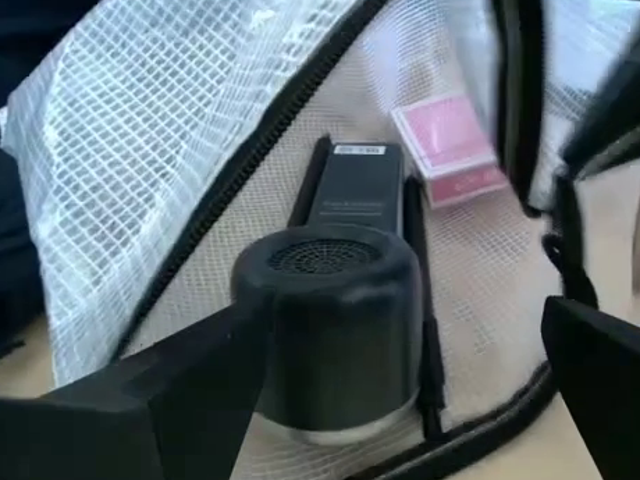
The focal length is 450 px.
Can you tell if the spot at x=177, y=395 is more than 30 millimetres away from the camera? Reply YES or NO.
YES

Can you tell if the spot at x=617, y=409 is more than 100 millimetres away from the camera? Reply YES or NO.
NO

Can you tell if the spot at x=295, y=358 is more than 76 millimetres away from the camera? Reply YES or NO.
YES

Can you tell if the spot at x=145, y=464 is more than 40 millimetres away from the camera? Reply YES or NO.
YES

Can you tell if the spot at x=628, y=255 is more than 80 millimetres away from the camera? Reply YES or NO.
YES

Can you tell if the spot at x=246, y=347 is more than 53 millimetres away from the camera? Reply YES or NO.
YES

